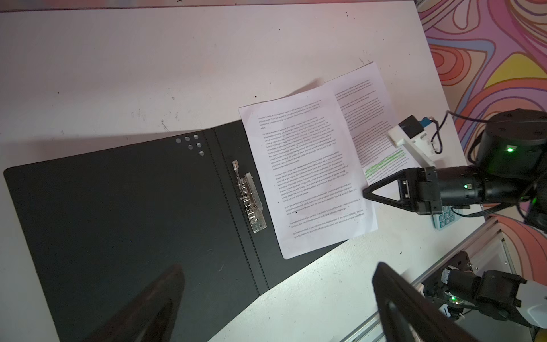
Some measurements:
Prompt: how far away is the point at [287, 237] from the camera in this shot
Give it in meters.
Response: roughly 0.39 m

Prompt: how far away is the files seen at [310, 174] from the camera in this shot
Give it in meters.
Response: roughly 0.42 m

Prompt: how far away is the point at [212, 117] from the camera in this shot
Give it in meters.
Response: roughly 0.37 m

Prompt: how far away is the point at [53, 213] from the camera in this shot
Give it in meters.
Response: roughly 0.25 m

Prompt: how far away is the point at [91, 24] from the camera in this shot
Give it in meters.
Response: roughly 0.32 m

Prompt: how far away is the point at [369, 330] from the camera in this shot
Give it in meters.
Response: roughly 0.42 m

